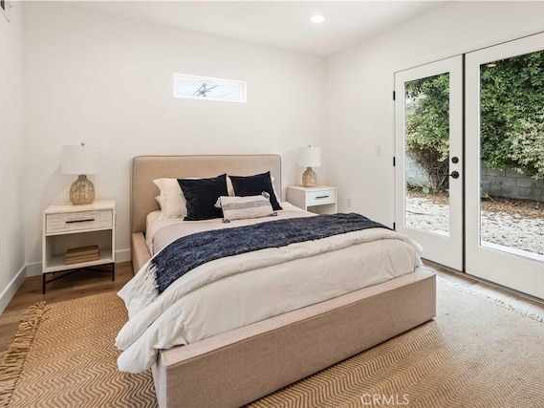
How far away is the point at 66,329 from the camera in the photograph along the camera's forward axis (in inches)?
88.5

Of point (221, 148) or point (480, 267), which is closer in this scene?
point (480, 267)

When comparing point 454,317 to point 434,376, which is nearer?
point 434,376

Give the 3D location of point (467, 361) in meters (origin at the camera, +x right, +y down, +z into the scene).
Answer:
(1.11, 0.89, 1.80)

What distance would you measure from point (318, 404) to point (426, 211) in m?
2.57

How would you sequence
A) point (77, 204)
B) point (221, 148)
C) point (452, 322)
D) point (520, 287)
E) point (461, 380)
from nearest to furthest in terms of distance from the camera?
point (461, 380) → point (452, 322) → point (520, 287) → point (77, 204) → point (221, 148)

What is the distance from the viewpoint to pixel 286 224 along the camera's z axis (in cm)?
248

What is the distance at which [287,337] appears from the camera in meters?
1.58

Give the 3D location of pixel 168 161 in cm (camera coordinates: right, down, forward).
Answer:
(-112, -47, 360)

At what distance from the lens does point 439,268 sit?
10.8 feet

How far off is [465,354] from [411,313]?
1.16ft

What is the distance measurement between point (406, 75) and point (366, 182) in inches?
52.0

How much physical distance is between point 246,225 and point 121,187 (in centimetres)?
170

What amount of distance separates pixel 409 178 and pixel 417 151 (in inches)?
12.1

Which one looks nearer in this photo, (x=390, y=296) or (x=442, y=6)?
(x=390, y=296)

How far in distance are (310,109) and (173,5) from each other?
2203 millimetres

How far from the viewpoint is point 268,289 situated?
1629 mm

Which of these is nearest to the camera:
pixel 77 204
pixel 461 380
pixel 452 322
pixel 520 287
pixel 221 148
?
pixel 461 380

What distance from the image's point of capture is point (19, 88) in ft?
9.88

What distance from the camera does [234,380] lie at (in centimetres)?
146

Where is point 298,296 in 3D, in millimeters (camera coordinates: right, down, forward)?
(143, 490, 1714)

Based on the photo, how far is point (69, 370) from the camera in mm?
1811

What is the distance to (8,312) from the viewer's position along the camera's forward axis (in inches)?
97.4
